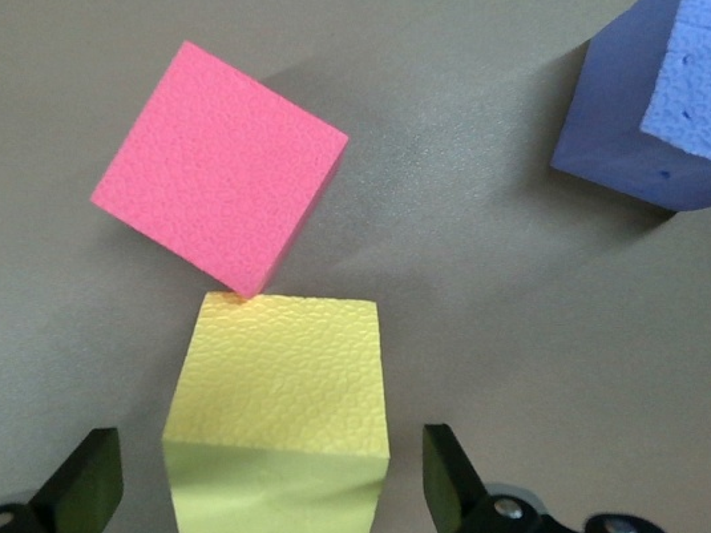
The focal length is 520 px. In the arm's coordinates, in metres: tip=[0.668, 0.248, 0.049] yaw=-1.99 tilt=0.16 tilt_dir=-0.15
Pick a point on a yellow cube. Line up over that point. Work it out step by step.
Yellow cube: pixel (275, 449)
Going straight down, the gripper lands at: (273, 433)
Error right in the image ≈ 0.004 m
Error up in the image ≈ 0.006 m (measured in the arm's xy plane; from this camera angle, the point appears below the landing spot)
Image right, in the arm's axes = (cos(yaw), sin(yaw)) = (cos(-1.99), sin(-1.99)) = (-0.407, -0.913)
Image up, in the arm's axes = (-sin(yaw), cos(yaw)) = (0.913, -0.407)
Move = error right · image right + error up · image up = 0.004 · (-0.407, -0.913) + 0.006 · (0.913, -0.407) = (0.004, -0.006) m
Target = tip + move = (0.668, 0.248) + (0.004, -0.006) = (0.672, 0.242) m
Distance to move = √(0.004² + (-0.006)²) = 0.007 m
Already lined up (within 0.02 m)? 0.007 < 0.02, so yes
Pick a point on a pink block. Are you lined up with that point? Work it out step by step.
Pink block: pixel (219, 170)
Going straight down, the gripper lands at: (273, 433)
Error right in the image ≈ -0.014 m
Error up in the image ≈ 0.083 m
Image right, in the arm's axes = (cos(yaw), sin(yaw)) = (cos(-1.99), sin(-1.99)) = (-0.407, -0.913)
Image up, in the arm's axes = (-sin(yaw), cos(yaw)) = (0.913, -0.407)
Move = error right · image right + error up · image up = -0.014 · (-0.407, -0.913) + 0.083 · (0.913, -0.407) = (0.081, -0.021) m
Target = tip + move = (0.668, 0.248) + (0.081, -0.021) = (0.749, 0.227) m
Distance to move = √(0.081² + (-0.021)²) = 0.084 m
Lined up (within 0.02 m)? 0.084 ≥ 0.02, so no
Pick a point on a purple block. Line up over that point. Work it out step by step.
Purple block: pixel (645, 132)
Going straight down, the gripper lands at: (273, 433)
Error right in the image ≈ 0.116 m
Error up in the image ≈ 0.092 m
Image right, in the arm's axes = (cos(yaw), sin(yaw)) = (cos(-1.99), sin(-1.99)) = (-0.407, -0.913)
Image up, in the arm's axes = (-sin(yaw), cos(yaw)) = (0.913, -0.407)
Move = error right · image right + error up · image up = 0.116 · (-0.407, -0.913) + 0.092 · (0.913, -0.407) = (0.037, -0.143) m
Target = tip + move = (0.668, 0.248) + (0.037, -0.143) = (0.705, 0.105) m
Distance to move = √(0.037² + (-0.143)²) = 0.148 m
Already lined up (within 0.02 m)? 0.148 ≥ 0.02, so no
